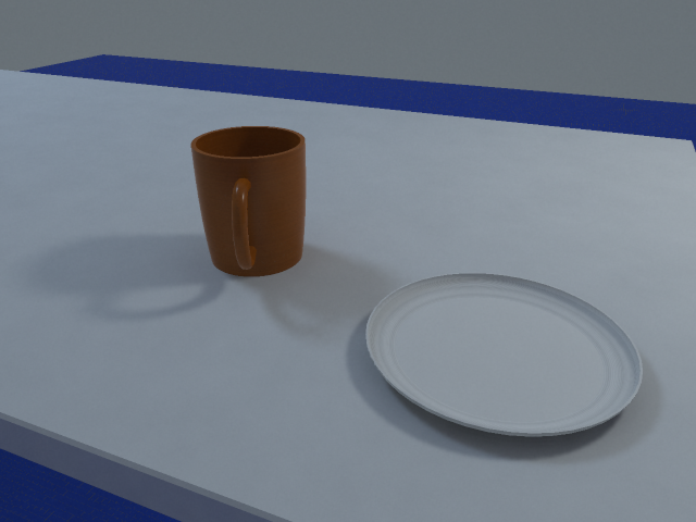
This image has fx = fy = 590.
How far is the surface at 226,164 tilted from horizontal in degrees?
~90°.

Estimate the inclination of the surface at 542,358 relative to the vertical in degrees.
~90°.

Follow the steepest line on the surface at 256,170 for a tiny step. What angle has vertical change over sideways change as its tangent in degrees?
~90°.

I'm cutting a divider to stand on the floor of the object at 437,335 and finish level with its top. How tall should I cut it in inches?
~0.4 inches.

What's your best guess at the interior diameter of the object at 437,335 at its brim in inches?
~6.3 inches.

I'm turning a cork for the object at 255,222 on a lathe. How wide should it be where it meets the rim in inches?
~3.0 inches.

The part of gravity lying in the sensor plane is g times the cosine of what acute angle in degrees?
~28°.

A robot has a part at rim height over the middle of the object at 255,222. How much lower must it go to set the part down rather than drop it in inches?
~3.6 inches.

